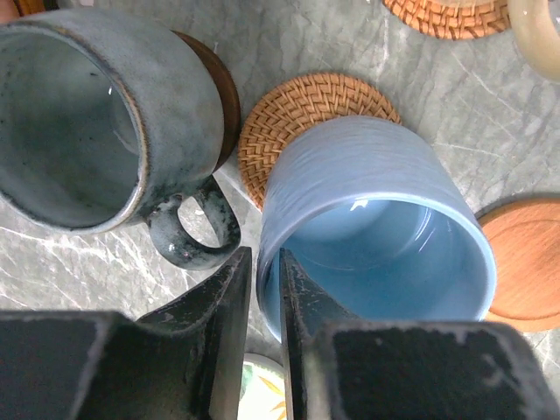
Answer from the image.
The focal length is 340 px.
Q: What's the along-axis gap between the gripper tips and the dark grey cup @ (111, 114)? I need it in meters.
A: 0.091m forward.
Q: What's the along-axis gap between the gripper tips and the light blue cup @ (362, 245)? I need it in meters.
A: 0.039m forward.
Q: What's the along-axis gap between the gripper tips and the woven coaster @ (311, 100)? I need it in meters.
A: 0.088m forward.
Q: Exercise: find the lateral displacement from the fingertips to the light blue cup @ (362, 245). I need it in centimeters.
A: Roughly 5.0cm to the right.
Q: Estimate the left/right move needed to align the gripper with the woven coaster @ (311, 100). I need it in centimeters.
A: It's 1.6cm to the right.
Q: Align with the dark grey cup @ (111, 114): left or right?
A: Left, no doubt.
